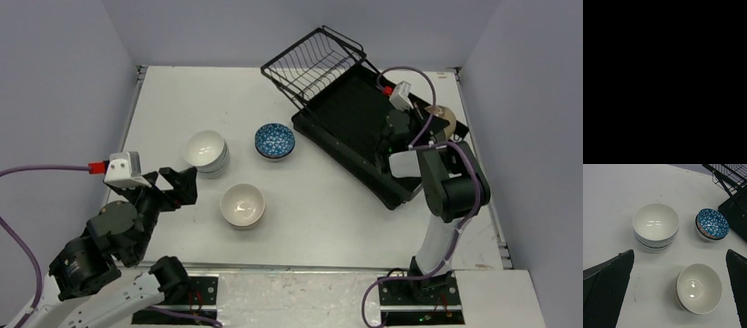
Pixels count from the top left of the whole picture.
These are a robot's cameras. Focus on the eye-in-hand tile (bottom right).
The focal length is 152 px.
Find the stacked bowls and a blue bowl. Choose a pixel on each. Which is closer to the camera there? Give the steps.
Stacked bowls: pixel (655, 223), depth ≈ 41.8 cm
Blue bowl: pixel (712, 223), depth ≈ 55.1 cm
Comparison: 41.8 < 55.1
Closer to the camera: stacked bowls
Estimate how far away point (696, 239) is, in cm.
52.9
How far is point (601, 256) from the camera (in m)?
0.408
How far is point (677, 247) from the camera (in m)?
0.492
